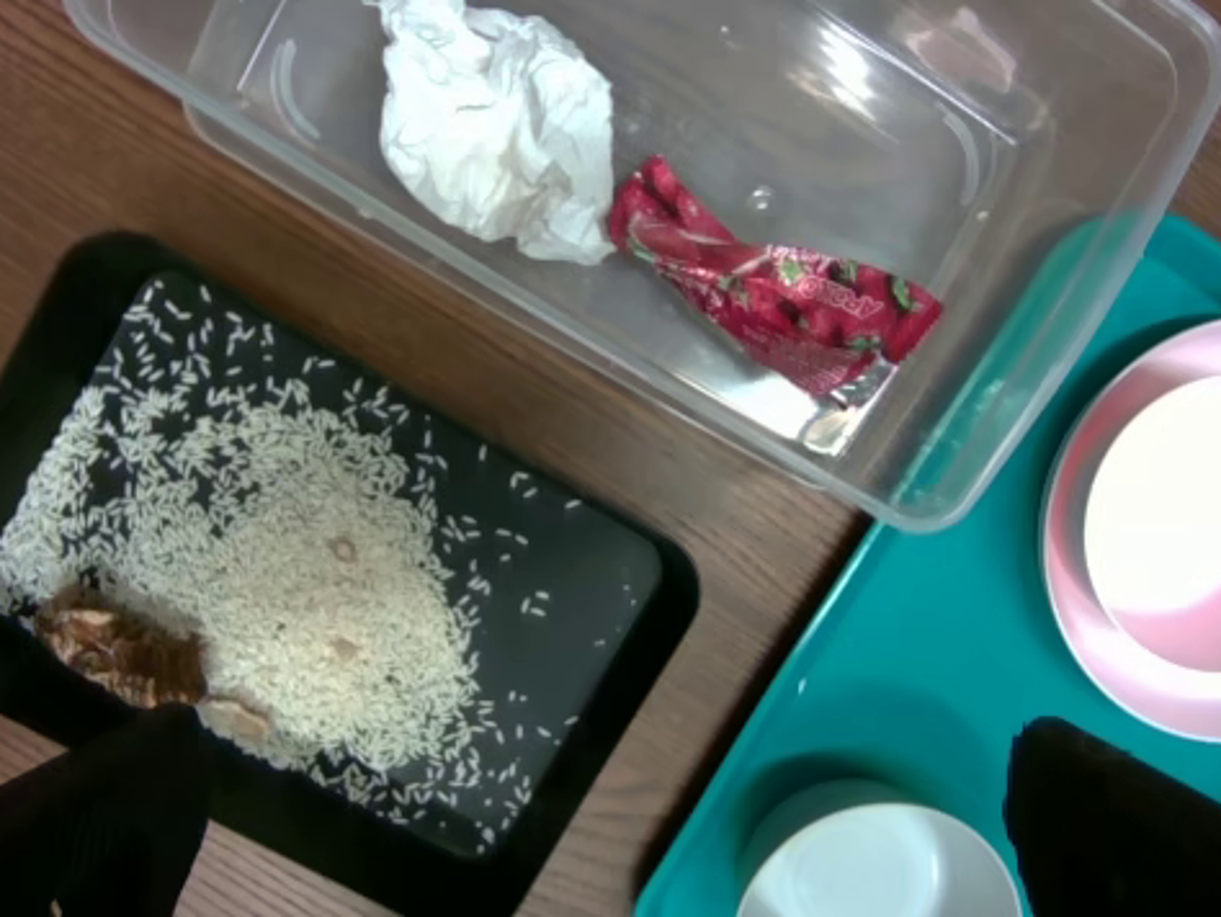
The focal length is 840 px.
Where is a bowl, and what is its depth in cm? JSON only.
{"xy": [859, 853], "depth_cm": 37.4}
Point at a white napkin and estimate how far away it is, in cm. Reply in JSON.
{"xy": [498, 94], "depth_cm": 30.6}
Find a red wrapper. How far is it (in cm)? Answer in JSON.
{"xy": [820, 312], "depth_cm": 30.6}
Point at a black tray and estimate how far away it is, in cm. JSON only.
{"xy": [431, 866], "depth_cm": 36.3}
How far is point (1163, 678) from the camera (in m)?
0.371
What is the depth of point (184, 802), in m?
0.090
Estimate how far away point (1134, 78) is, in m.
0.275
